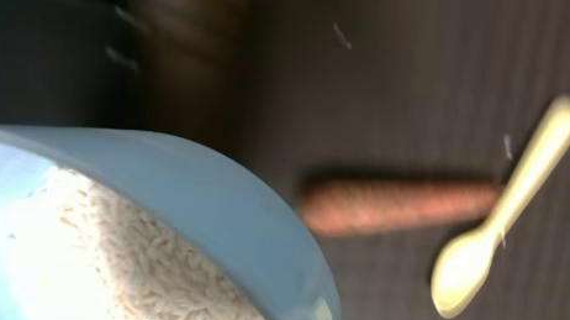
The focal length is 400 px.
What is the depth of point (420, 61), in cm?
24.3
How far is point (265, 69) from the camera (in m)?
0.221
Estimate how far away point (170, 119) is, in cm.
21.2
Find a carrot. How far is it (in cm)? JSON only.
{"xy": [347, 206], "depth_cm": 22.3}
